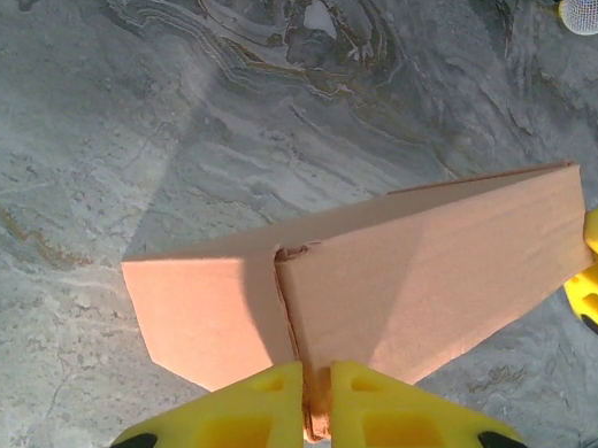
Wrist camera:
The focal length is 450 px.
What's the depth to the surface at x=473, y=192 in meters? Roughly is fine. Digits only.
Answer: 0.14
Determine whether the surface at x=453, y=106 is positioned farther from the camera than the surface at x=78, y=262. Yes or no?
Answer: Yes
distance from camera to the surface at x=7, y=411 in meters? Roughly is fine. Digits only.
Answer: 0.15
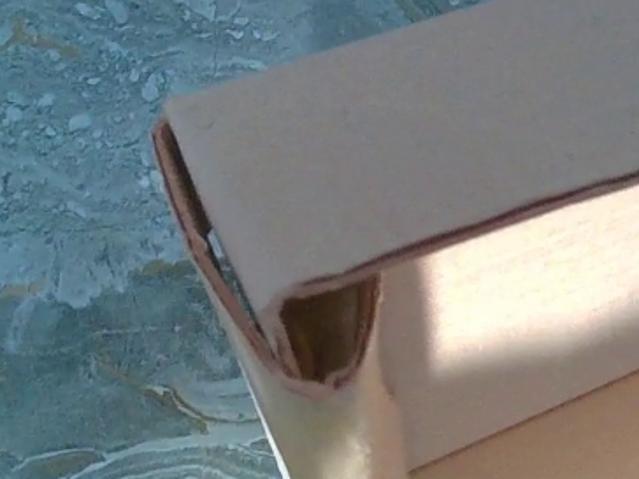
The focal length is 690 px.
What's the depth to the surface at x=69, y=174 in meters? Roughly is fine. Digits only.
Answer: 0.14
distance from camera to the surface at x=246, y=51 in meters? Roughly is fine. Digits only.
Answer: 0.15
